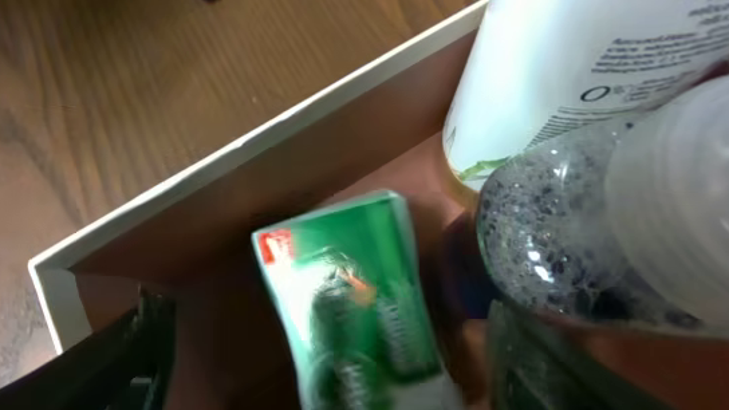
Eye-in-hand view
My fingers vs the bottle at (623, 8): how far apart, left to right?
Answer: 1.7 in right, roughly.
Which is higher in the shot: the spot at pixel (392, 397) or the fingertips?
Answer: In the shot, the fingertips appear higher than the spot at pixel (392, 397).
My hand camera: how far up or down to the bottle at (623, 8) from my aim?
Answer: It's 2.6 in up.
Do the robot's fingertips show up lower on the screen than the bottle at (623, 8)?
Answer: Yes.
